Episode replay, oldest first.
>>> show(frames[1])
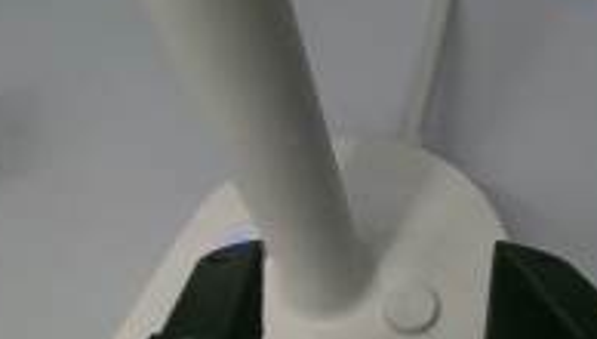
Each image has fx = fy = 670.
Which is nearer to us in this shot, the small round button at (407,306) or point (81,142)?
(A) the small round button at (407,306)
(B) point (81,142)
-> A
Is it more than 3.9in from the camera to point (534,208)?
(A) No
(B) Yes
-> B
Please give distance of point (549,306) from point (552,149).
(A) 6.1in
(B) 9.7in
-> A
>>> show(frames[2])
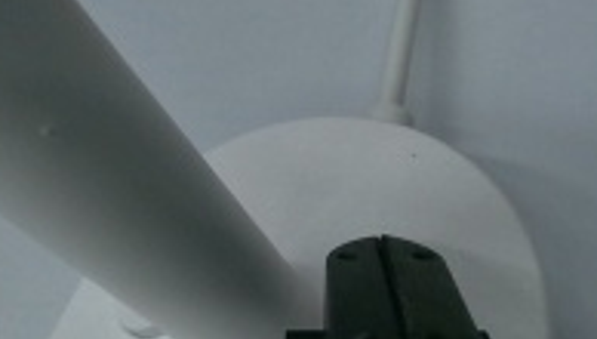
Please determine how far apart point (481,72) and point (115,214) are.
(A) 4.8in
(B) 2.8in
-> A
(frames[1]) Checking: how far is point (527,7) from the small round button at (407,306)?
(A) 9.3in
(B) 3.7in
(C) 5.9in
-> C
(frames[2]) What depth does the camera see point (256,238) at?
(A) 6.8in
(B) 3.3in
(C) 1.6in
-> B
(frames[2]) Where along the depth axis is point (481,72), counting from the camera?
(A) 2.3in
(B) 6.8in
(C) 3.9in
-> B
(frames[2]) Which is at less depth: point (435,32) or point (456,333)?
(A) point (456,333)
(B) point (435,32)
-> A
